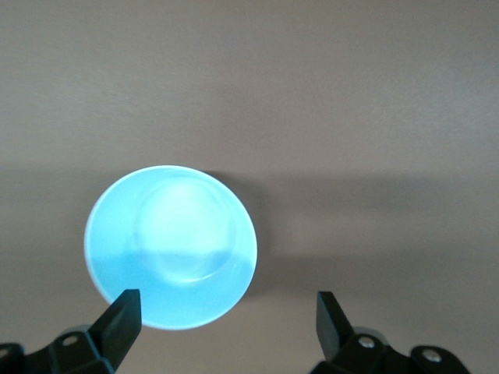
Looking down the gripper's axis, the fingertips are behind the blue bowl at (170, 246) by 9.1 centimetres.
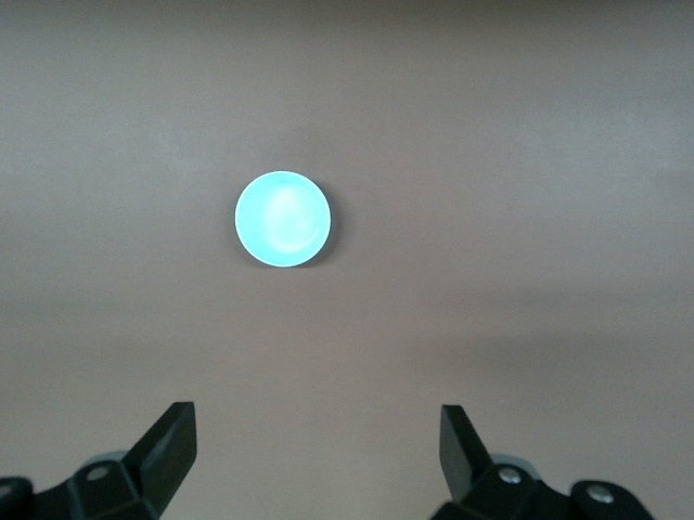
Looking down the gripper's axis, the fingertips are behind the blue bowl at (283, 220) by 41.5 centimetres.
